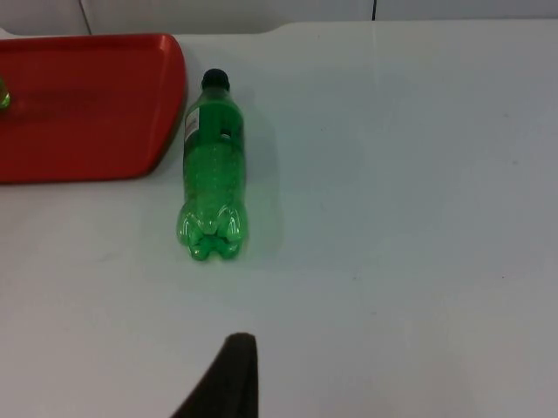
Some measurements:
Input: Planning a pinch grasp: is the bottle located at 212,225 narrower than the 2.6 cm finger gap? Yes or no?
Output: no
